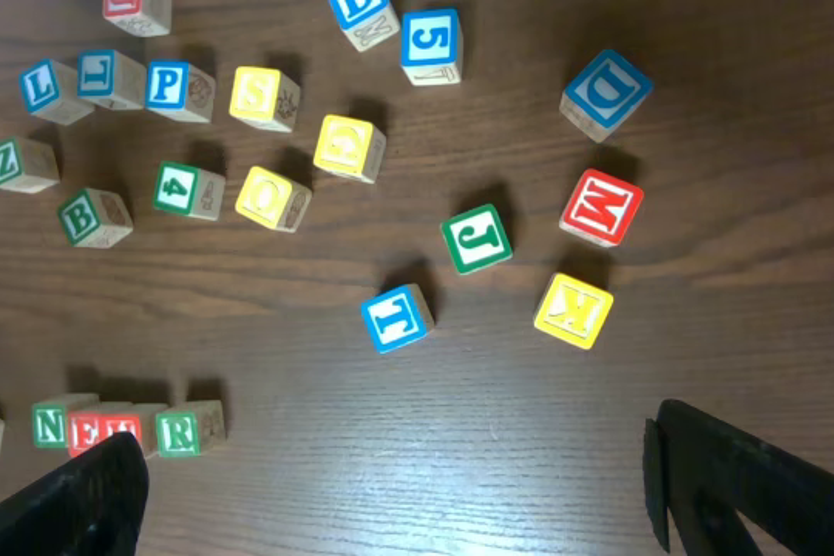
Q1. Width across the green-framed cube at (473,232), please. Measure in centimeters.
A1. 2.9 centimetres.

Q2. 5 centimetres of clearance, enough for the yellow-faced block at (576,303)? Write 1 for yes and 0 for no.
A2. 1

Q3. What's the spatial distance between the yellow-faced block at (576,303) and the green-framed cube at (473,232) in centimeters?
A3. 6.3 centimetres.

